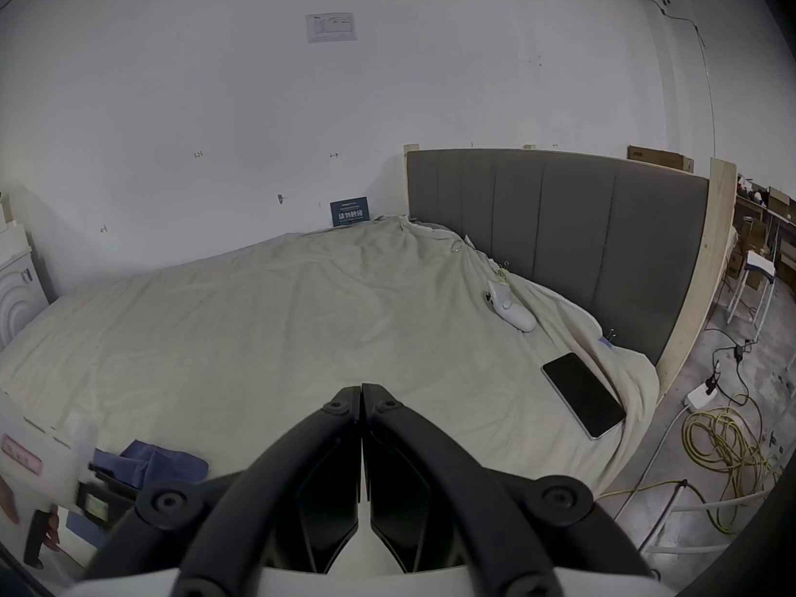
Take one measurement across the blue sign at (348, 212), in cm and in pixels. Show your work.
True span ~ 17.2 cm
Edges: (332, 215), (367, 209)
Span in pixels = sqrt((367 - 332)**2 + (215 - 209)**2) = 36 px
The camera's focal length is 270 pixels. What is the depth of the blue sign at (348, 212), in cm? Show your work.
Distance = focal length * true span / span in pixels = 270 * 17.2 / 36 = 129.0 cm
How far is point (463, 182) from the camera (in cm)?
73.8
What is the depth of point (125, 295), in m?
0.787
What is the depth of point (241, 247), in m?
1.206
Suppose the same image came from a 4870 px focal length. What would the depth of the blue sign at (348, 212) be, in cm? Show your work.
Distance = focal length * true span / span in pixels = 4870 * 17.2 / 36 = 2326.8 cm
